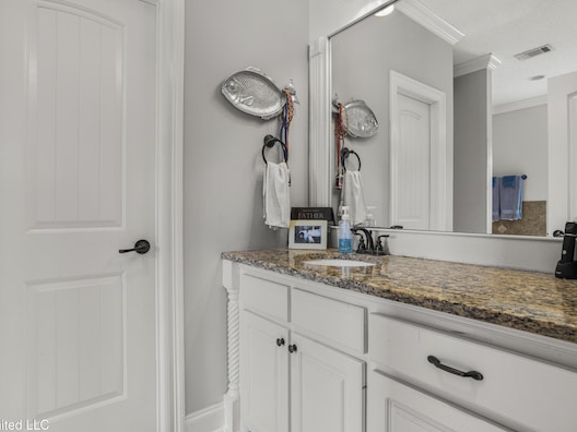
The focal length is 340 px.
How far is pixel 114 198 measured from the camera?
153 centimetres

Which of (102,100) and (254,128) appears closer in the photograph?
(102,100)

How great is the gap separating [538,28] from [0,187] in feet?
6.71

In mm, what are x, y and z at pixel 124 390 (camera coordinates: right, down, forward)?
(-729, 775, 1564)

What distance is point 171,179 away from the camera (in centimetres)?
160

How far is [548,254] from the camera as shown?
1.14 metres

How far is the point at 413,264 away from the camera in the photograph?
4.50 ft

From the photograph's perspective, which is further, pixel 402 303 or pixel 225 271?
pixel 225 271

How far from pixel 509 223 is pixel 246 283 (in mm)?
1110

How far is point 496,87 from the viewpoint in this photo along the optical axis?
4.26ft

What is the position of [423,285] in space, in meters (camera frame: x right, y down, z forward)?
(0.39, 0.20, 0.97)

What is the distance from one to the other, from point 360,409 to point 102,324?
1126 millimetres

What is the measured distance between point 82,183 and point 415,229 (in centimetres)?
147

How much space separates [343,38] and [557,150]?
126 cm

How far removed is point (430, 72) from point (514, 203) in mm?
716

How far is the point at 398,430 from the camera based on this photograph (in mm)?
929

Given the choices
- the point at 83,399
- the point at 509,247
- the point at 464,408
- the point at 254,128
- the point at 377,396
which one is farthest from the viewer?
the point at 254,128

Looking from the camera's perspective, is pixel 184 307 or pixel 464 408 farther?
pixel 184 307

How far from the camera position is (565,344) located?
0.64 metres

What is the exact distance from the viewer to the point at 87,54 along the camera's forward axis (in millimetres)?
1460

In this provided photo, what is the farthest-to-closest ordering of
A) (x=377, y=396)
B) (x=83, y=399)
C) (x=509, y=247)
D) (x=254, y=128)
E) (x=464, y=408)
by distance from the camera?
(x=254, y=128)
(x=83, y=399)
(x=509, y=247)
(x=377, y=396)
(x=464, y=408)

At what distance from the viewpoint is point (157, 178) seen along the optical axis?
1609mm

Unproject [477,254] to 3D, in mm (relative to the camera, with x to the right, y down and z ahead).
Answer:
(754, 155, 1340)
